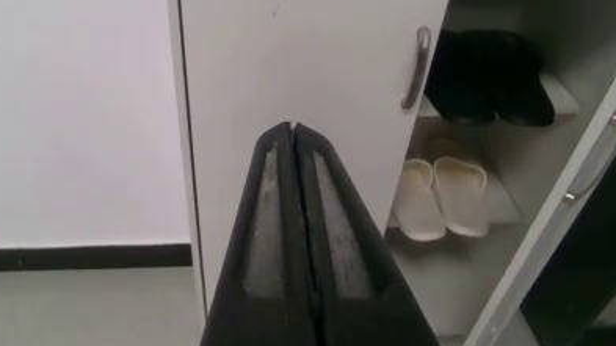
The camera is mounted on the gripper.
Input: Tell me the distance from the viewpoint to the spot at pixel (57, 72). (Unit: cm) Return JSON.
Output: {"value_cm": 80.1}
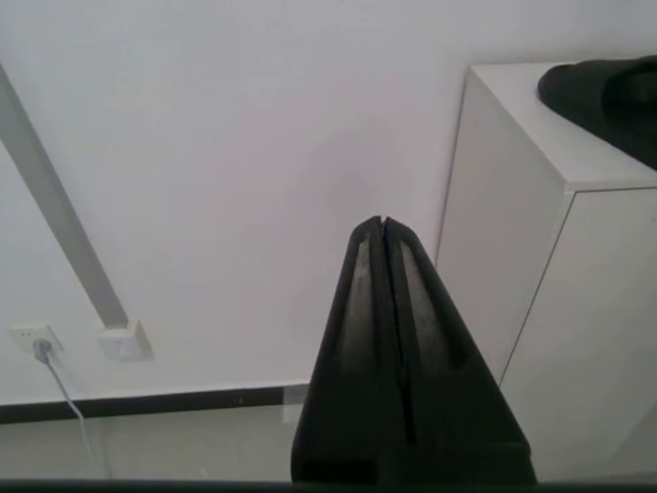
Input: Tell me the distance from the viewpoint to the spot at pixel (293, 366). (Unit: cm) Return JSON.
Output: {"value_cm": 100.5}
